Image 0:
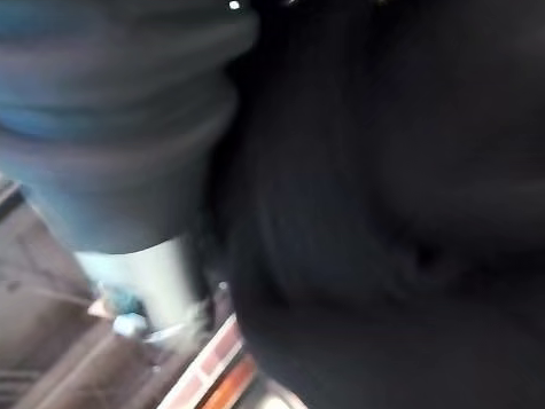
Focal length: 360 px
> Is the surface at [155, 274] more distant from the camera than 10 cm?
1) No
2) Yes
1
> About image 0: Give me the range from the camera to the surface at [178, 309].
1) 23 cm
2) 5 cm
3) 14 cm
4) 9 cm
4
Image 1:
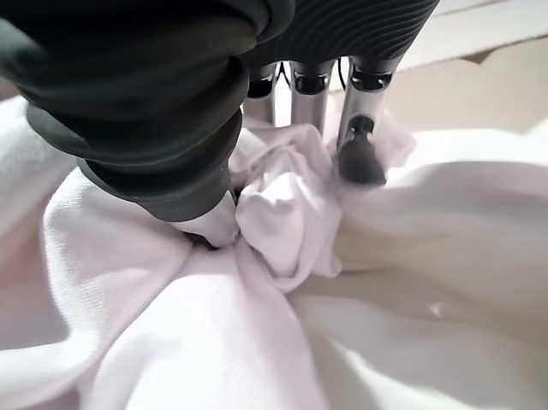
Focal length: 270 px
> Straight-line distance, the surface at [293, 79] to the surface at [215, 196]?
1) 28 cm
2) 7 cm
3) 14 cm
2
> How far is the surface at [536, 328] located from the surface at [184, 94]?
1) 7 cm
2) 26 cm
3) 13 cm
3
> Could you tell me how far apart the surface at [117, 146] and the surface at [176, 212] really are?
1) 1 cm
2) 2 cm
2
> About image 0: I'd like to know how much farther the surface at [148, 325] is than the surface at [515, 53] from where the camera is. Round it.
3 cm
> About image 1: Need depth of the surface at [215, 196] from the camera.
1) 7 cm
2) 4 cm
1
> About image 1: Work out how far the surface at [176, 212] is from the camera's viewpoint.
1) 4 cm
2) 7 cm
2
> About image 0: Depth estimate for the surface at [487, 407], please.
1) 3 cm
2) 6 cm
2
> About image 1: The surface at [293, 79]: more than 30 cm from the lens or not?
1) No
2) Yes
1
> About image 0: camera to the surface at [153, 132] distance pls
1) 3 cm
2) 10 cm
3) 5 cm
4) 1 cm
3
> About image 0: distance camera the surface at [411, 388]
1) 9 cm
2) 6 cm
2
